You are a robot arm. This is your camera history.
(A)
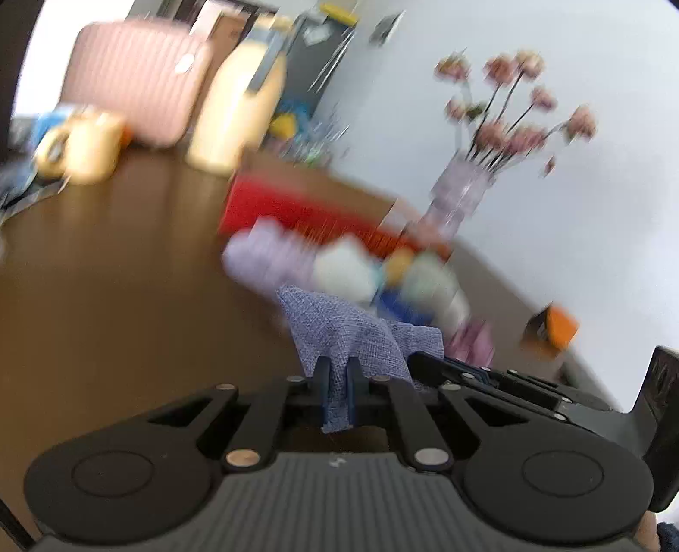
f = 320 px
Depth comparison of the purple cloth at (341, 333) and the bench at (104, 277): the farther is the bench.
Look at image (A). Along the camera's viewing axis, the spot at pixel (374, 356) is 15.1 cm out.
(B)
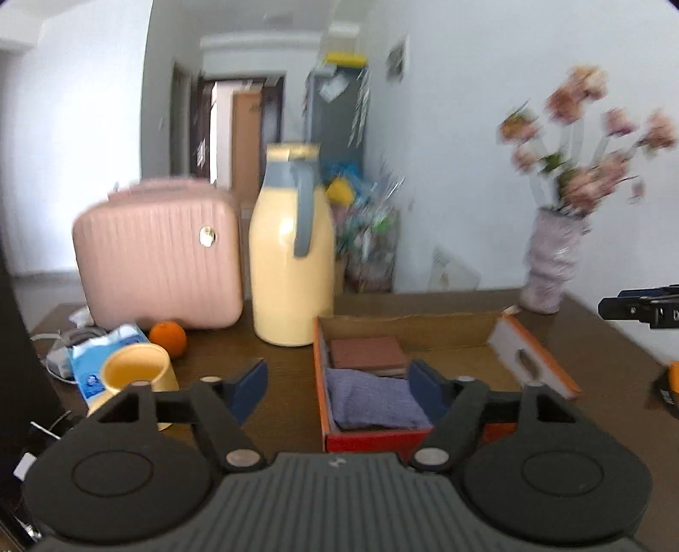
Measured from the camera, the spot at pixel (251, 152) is 458.4 cm away.
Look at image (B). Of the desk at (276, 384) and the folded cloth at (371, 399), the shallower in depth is the folded cloth.
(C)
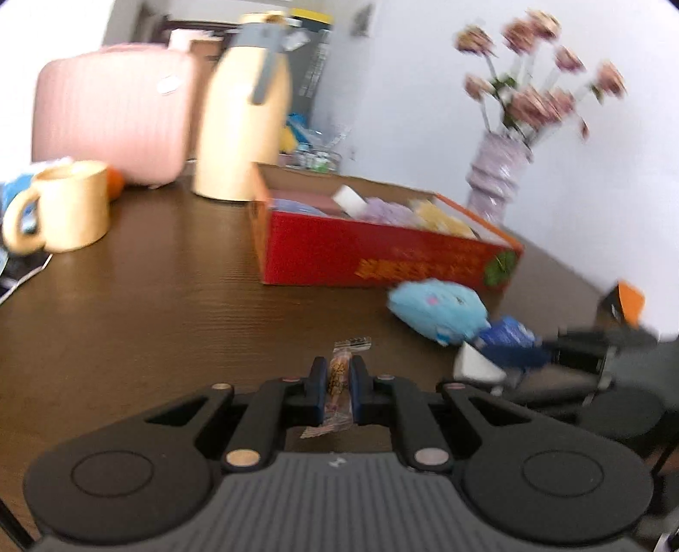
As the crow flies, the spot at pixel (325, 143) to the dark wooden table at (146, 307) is 250.5 cm.
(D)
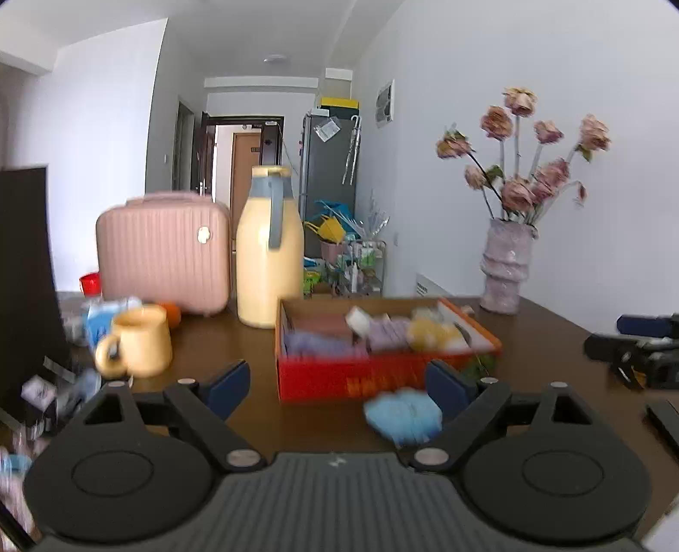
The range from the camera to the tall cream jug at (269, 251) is 58.9 cm.
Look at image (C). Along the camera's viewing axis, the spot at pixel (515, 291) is 42.7 cm out.
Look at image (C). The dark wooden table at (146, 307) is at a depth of 21.9 cm.
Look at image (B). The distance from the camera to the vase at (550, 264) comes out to 62.2 cm.
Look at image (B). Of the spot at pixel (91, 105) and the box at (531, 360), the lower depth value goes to the box at (531, 360).
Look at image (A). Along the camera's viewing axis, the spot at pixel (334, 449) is 18.7 cm out.
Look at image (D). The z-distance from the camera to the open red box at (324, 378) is 39.3 cm.
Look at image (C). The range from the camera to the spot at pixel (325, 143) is 246.9 cm.
